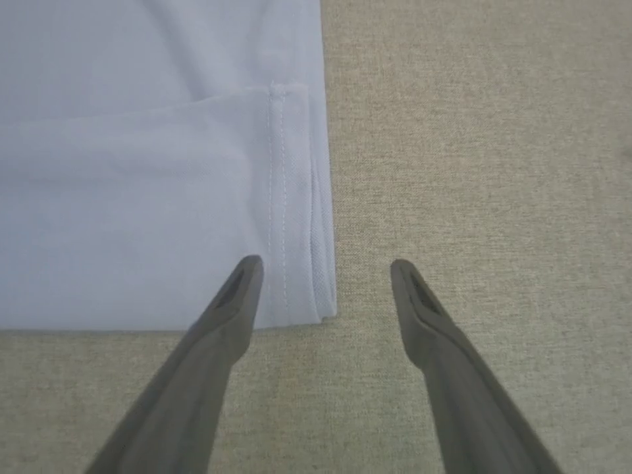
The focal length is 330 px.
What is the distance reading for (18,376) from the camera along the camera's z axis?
131 mm

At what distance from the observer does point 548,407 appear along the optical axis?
135mm

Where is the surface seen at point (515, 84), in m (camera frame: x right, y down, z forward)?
(0.109, -0.083, 0.174)

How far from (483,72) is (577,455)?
187 millimetres

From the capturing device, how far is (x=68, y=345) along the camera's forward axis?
13.4 cm

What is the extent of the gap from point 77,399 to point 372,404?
12.1 cm

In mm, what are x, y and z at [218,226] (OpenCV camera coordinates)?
(-43, -5, 143)

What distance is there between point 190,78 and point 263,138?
57mm

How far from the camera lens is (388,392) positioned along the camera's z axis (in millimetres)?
132

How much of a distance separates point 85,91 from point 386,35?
16.6cm

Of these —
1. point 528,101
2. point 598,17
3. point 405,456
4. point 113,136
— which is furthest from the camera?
point 598,17

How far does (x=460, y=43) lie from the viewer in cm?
18.2

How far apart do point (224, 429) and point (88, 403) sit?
5.7 centimetres

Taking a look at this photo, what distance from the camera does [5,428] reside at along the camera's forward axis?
12.7cm

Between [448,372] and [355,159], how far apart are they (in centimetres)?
11.0

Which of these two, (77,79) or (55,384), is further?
(77,79)

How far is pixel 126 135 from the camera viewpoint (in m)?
0.151

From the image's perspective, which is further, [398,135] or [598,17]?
[598,17]

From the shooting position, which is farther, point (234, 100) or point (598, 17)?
point (598, 17)

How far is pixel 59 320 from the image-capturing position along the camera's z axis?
0.444ft

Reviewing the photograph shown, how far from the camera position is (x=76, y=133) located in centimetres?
15.0

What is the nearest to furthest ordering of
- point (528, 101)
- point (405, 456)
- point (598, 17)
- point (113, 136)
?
point (405, 456)
point (113, 136)
point (528, 101)
point (598, 17)

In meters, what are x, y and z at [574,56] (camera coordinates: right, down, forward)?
(0.151, -0.105, 0.184)
